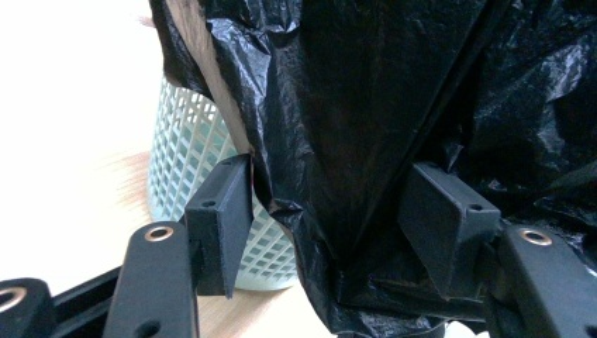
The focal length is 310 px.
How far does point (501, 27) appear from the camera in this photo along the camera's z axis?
0.275 feet

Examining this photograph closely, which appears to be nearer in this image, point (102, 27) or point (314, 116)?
point (314, 116)

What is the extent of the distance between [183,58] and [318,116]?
0.058 metres

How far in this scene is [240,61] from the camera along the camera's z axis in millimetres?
87

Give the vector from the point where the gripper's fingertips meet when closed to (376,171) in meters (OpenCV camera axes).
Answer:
(0.014, -0.006, -0.019)

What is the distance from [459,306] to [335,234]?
4.4 centimetres

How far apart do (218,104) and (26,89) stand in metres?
0.289

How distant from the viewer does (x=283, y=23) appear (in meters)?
0.092

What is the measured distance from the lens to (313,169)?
0.343ft

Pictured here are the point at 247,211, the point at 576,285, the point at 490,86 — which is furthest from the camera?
the point at 247,211

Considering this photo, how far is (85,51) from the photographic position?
0.366 meters

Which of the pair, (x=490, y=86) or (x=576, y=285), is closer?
(x=576, y=285)

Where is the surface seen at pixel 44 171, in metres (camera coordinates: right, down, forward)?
(-0.194, 0.002, 0.232)

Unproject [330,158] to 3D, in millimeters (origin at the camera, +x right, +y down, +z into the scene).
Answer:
(11, -3, 101)

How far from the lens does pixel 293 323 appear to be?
0.805 feet

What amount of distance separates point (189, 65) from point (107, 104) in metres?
0.260

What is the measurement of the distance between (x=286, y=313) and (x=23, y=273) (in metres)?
0.178

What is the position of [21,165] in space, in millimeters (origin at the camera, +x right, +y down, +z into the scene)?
(-206, -2, 226)

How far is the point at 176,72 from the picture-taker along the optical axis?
4.75 inches

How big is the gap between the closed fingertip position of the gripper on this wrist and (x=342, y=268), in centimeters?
3.1

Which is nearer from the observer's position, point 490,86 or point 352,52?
point 490,86

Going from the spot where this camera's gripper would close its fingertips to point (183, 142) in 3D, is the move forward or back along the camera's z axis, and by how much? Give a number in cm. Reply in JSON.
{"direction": "forward", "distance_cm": 6.7}

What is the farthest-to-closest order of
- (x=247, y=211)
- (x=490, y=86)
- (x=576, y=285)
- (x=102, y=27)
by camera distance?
1. (x=102, y=27)
2. (x=247, y=211)
3. (x=490, y=86)
4. (x=576, y=285)

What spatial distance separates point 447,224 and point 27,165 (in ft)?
0.939

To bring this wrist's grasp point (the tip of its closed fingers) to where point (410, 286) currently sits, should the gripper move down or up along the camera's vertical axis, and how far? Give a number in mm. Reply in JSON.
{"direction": "down", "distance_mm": 31}

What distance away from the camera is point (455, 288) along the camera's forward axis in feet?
0.250

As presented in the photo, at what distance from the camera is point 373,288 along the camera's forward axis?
0.337ft
